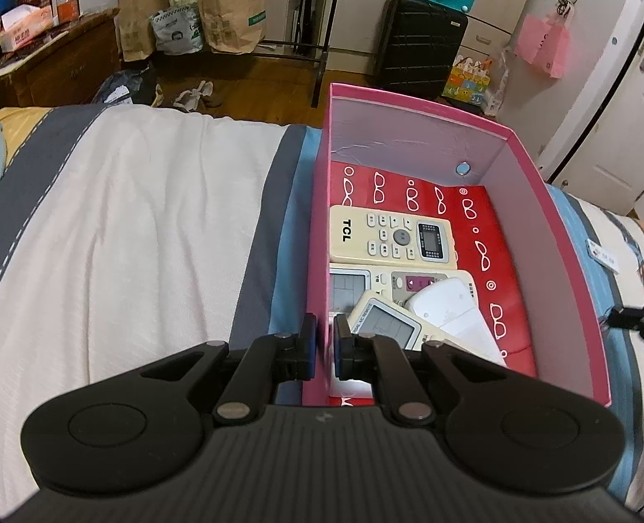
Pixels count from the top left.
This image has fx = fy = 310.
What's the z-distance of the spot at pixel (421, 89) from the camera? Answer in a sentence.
The range from the camera to the spot at pixel (421, 89) is 1300 mm.
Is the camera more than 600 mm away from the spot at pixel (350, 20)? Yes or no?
Yes.
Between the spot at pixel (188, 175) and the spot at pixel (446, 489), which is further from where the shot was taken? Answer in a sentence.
Given the spot at pixel (446, 489) and the spot at pixel (188, 175), the farther one from the lens is the spot at pixel (188, 175).
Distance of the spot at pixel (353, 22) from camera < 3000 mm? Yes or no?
Yes.
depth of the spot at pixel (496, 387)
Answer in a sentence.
The camera's distance to the spot at pixel (496, 387) comes out to 61 mm.
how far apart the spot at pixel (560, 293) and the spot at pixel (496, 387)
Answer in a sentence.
The distance from the spot at pixel (560, 293) to the spot at pixel (496, 387) is 221 mm.
